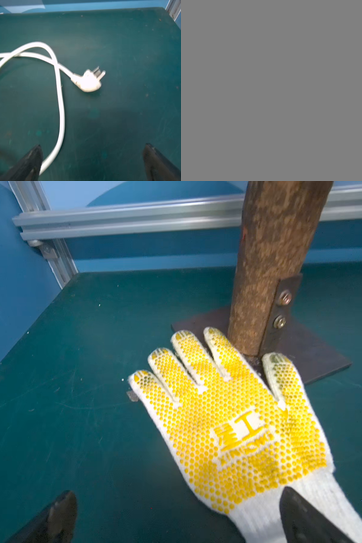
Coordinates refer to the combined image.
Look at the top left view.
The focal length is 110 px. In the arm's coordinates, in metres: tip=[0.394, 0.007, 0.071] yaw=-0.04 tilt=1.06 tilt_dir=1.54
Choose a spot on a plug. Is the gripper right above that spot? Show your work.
Plug: at (89, 81)
Going straight down, the gripper lands at: (92, 157)
Error right in the picture ≈ -0.004 m
Error up in the picture ≈ 0.101 m
Picture right, in the arm's axes = (cos(yaw), sin(yaw)) = (cos(-0.04), sin(-0.04)) = (0.999, -0.040)
Picture up, in the arm's axes = (-sin(yaw), cos(yaw)) = (0.040, 0.999)
Move = error right · picture right + error up · picture up = -0.004 · (0.999, -0.040) + 0.101 · (0.040, 0.999) = (0.000, 0.101) m
Goal = tip + move = (0.394, 0.007) + (0.000, 0.101) = (0.394, 0.108) m
Length of the move = √(0.000² + 0.101²) = 0.101 m
Lined up (within 0.02 m)? 0.101 ≥ 0.02, so no
